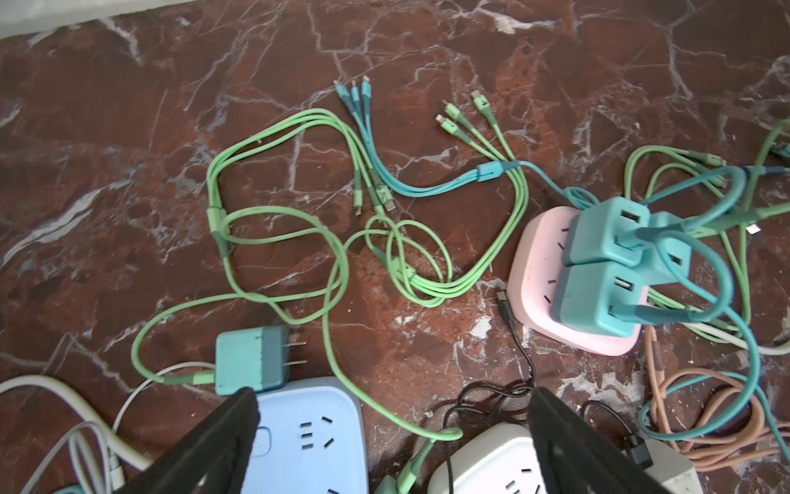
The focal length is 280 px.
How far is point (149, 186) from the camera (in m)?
0.245
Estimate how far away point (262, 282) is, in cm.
23.6
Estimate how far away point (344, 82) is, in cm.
27.3
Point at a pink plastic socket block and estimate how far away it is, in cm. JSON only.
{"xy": [536, 268], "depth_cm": 21.8}
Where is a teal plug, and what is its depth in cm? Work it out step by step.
Location: (605, 222)
Endpoints: (605, 260), (606, 200)
Size in pixels = √((606 − 605)² + (260 − 200)²) = 60 px
Physical size ≈ 3.9 cm
Depth = focal length × physical size / size in pixels = 280 × 3.9 / 60 = 18.2 cm
